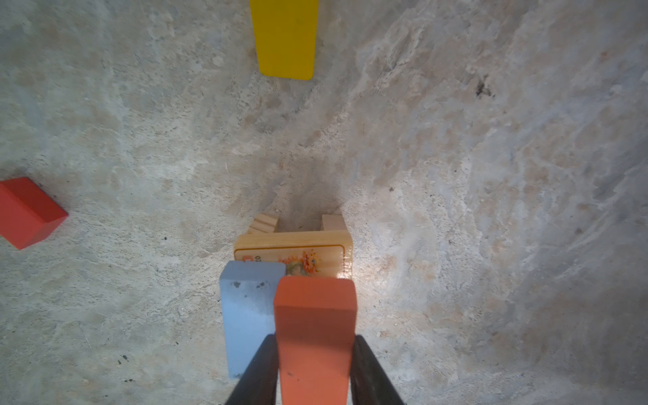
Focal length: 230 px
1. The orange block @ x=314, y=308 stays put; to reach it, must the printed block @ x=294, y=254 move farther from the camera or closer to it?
closer
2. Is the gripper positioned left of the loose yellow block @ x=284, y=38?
no
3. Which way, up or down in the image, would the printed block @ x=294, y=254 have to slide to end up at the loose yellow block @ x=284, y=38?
up
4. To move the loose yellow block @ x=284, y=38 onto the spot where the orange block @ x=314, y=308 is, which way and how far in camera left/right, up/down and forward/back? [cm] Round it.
1 centimeter right, 11 centimeters down and 3 centimeters back
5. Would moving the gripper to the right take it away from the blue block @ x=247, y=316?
yes
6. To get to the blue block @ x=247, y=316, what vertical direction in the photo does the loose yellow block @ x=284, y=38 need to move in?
down
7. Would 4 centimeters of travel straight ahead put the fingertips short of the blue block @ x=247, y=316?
no
